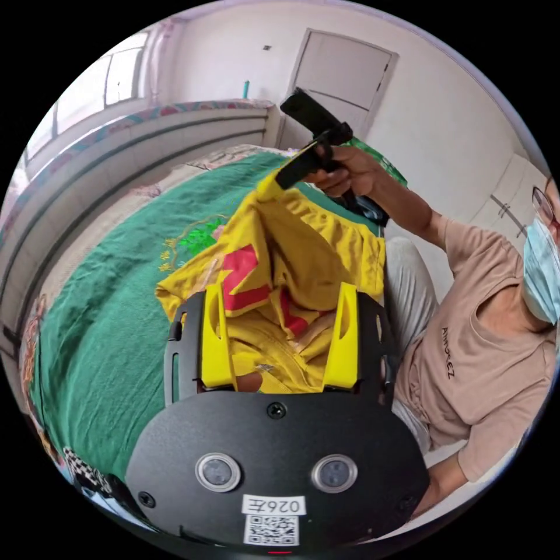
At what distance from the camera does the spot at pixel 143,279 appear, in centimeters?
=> 36.2 cm
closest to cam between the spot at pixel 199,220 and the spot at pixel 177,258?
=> the spot at pixel 177,258
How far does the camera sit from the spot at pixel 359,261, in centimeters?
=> 53.2 cm
